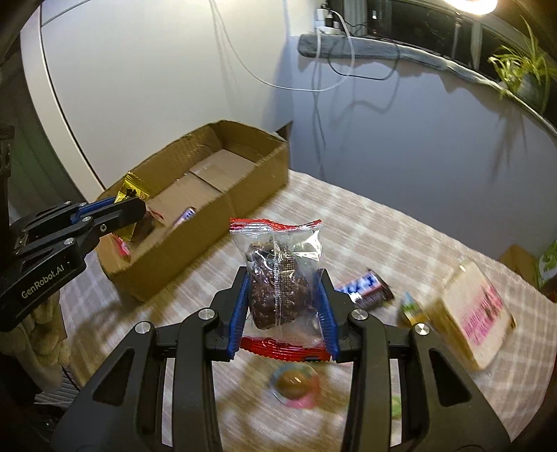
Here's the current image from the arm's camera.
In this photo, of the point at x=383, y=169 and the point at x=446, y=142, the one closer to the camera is the point at x=446, y=142.
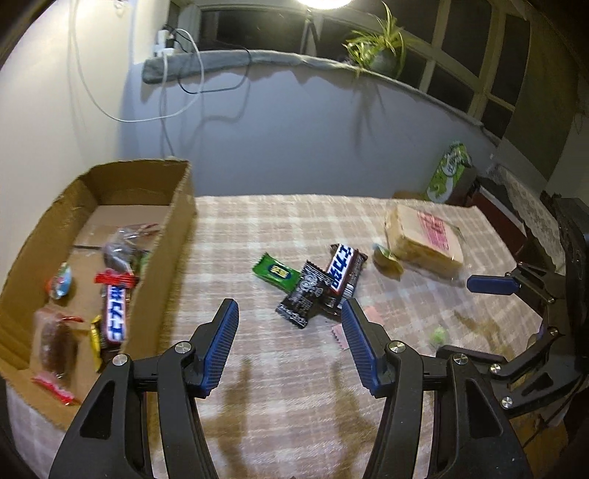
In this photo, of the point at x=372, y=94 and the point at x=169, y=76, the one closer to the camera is the point at x=169, y=76.
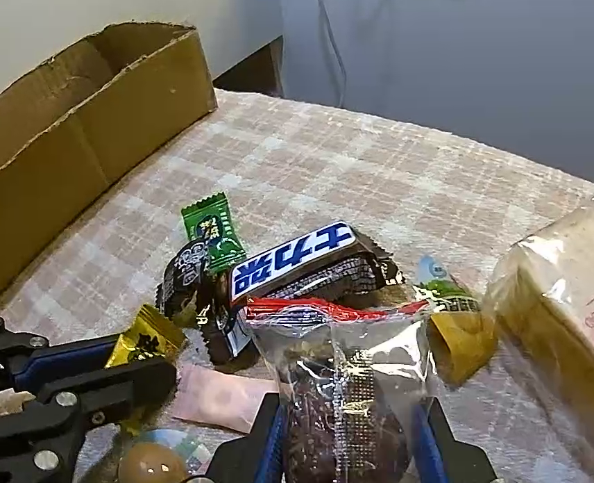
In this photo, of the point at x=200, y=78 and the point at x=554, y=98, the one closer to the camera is the point at x=200, y=78.
